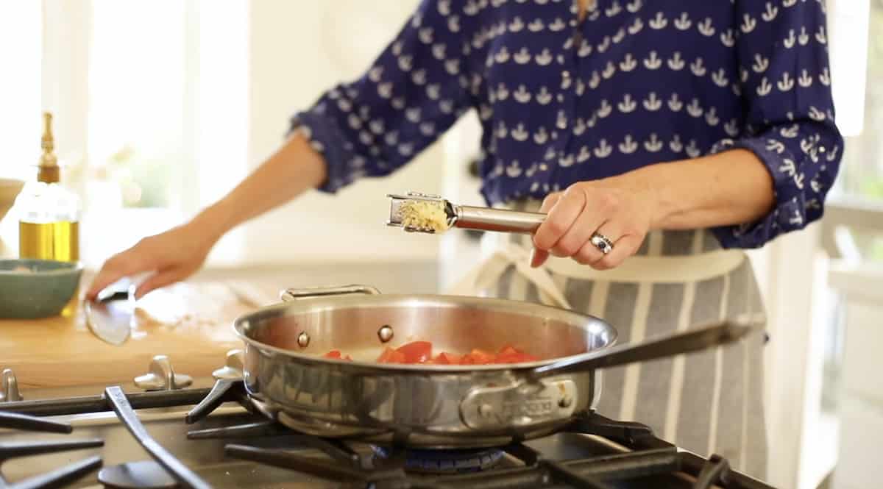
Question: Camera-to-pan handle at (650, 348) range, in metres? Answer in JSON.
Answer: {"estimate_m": 1.04}

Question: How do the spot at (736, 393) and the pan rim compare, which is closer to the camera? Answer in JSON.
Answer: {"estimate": "pan rim"}

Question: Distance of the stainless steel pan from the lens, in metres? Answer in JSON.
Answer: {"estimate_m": 1.12}

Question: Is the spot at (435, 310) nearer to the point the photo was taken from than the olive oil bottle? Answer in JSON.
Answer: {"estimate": true}

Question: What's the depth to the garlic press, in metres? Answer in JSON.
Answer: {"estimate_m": 1.27}

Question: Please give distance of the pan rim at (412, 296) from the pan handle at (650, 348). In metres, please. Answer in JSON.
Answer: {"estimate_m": 0.36}

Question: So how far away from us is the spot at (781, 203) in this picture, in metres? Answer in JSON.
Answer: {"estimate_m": 1.52}

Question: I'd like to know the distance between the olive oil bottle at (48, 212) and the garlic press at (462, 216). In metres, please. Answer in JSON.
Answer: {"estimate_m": 0.70}

